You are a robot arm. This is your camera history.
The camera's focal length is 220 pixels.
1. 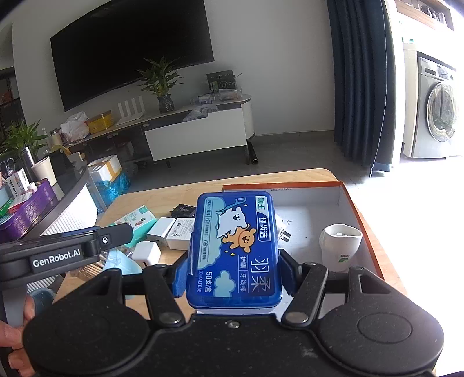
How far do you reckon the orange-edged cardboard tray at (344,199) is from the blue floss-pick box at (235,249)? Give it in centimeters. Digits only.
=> 29.1
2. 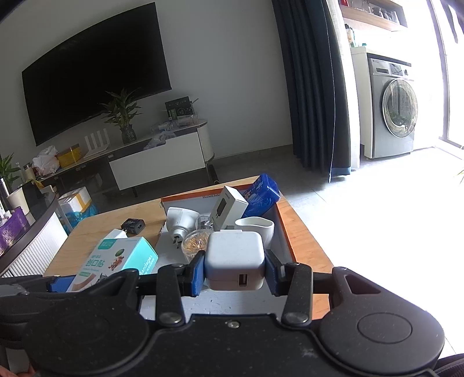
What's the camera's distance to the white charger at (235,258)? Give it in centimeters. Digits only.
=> 11.6
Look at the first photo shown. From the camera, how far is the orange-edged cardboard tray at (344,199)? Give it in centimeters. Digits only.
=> 33.6
